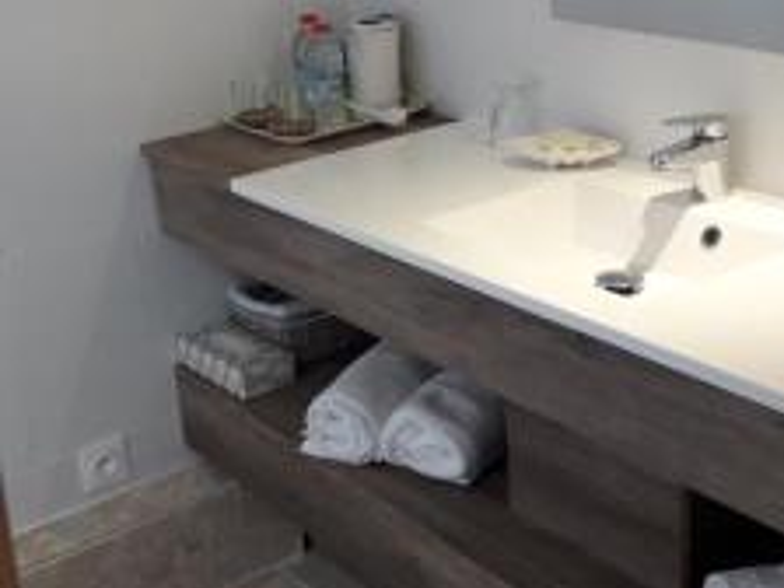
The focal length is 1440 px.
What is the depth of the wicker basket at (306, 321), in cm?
257.4
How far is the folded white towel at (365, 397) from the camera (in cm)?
230.7
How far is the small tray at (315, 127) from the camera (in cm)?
249.5
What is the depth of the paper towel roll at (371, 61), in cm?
254.3
